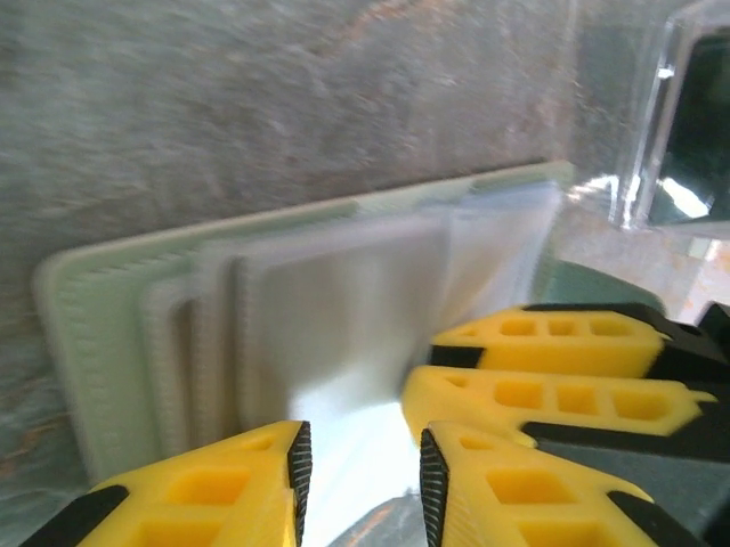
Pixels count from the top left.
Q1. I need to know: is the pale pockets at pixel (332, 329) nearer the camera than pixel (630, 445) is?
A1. No

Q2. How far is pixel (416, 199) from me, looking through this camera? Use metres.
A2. 0.118 m

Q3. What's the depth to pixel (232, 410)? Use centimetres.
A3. 10.6 cm

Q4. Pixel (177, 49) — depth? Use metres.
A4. 0.065 m

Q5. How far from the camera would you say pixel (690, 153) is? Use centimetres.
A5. 21.4 cm

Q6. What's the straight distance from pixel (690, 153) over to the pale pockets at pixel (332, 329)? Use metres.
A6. 0.206 m

